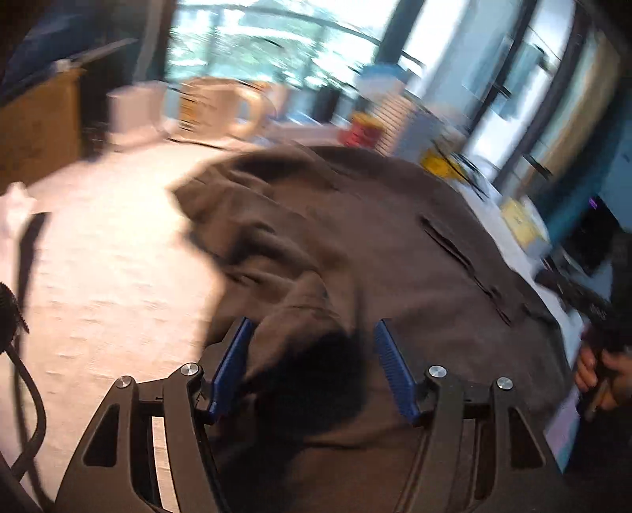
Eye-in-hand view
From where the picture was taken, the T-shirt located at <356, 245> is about 8.1 in away.
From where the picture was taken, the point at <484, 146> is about 61.2 in away.
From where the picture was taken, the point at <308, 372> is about 5.0 in away.
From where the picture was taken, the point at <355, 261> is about 7.6 in away.
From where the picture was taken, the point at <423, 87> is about 59.7 in away.
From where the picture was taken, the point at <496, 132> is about 54.5 in away.
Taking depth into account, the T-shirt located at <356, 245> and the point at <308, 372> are 4.6 in apart.
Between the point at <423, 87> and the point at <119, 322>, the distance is 91.4 in.
